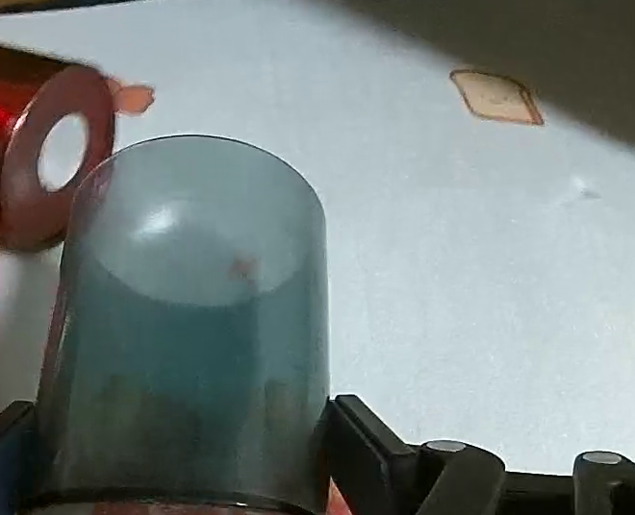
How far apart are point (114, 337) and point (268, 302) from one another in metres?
0.029

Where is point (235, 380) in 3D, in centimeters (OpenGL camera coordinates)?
(-1.4, -2.1, -11.9)

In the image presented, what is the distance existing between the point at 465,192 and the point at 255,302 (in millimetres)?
163

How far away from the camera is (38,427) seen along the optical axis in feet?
0.389

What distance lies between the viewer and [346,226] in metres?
0.252

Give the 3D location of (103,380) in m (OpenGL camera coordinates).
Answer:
(-0.036, -0.021, -0.117)

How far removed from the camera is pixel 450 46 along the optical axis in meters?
0.358

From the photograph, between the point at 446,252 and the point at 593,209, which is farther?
the point at 593,209

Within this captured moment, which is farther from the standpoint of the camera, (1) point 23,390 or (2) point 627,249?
(2) point 627,249

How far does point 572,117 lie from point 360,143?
0.114 m

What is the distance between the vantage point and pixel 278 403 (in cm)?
12.1

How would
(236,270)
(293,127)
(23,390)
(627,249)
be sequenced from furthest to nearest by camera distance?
(293,127) → (627,249) → (23,390) → (236,270)

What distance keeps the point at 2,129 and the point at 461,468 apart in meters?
0.157

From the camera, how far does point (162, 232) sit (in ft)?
0.442

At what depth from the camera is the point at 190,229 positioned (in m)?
0.136

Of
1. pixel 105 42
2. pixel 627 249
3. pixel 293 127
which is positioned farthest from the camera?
pixel 105 42

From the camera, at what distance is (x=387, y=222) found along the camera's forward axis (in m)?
0.256

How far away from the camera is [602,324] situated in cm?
23.4

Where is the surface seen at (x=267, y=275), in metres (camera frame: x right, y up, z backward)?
(-0.009, -0.003, -0.135)

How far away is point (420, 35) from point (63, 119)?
217 millimetres

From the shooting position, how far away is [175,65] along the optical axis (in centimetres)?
31.4

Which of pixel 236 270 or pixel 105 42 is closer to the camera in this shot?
pixel 236 270

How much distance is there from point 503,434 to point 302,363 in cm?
9.6
